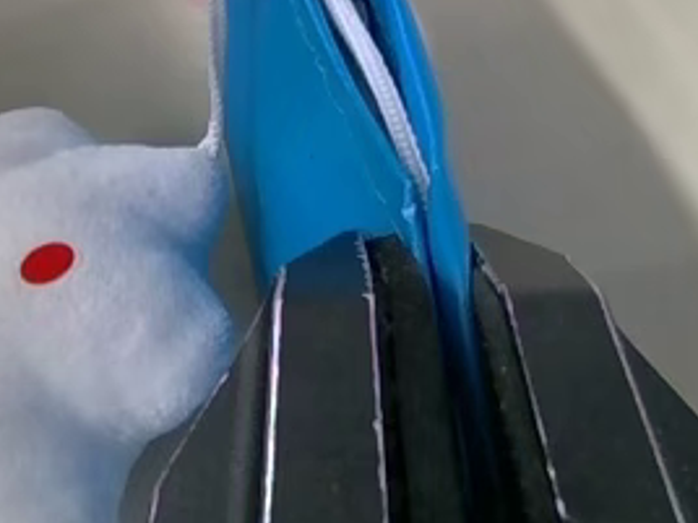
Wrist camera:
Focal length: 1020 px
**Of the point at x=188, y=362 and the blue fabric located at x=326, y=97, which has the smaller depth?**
blue fabric located at x=326, y=97

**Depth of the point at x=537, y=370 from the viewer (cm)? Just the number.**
6.9

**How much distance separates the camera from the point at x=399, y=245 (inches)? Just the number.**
3.3

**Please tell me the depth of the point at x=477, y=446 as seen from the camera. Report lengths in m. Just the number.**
0.072

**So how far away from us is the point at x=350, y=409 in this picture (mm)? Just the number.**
66

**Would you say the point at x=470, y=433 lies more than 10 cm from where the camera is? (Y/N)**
N.

